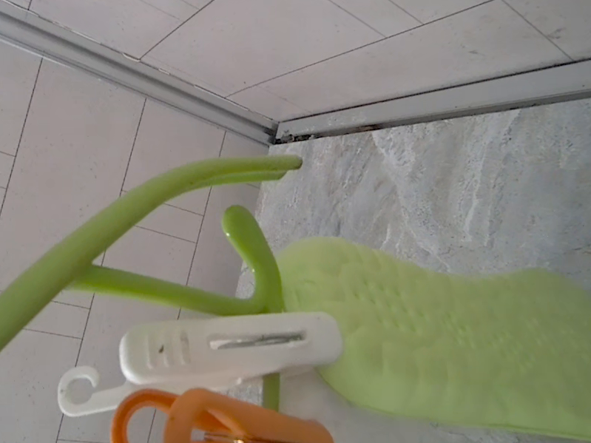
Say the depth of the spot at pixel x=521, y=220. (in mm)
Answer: The camera is 378 mm from the spot at pixel x=521, y=220.
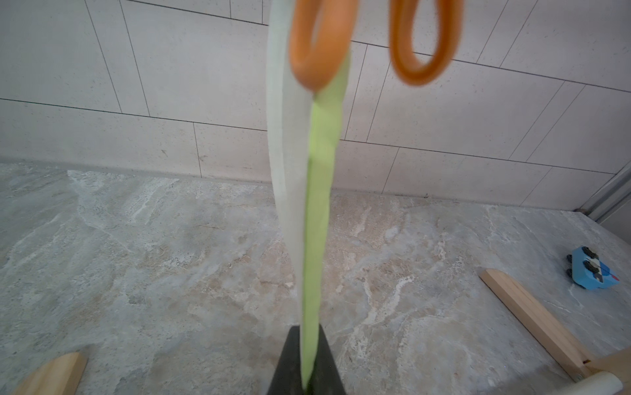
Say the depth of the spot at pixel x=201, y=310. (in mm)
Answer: The camera is 197 mm from the spot at pixel x=201, y=310.
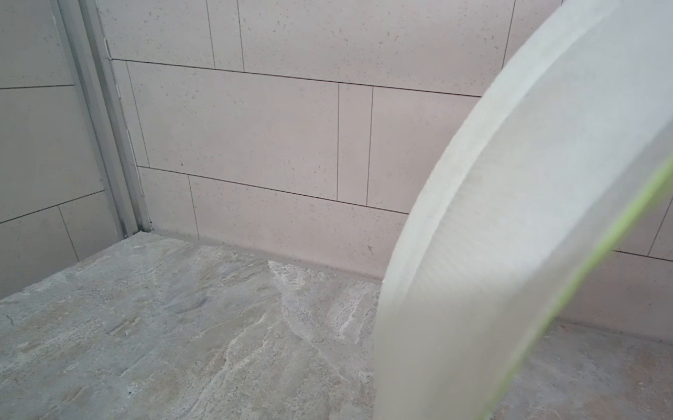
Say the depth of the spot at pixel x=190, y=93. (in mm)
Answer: The camera is 456 mm from the spot at pixel x=190, y=93.
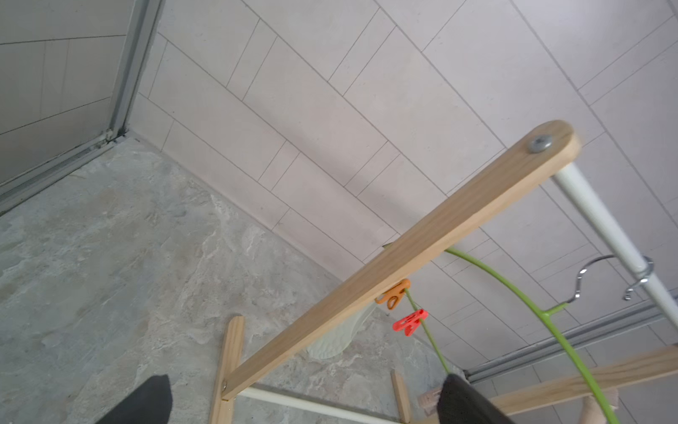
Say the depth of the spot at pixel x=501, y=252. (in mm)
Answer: The camera is 715 mm from the spot at pixel x=501, y=252.
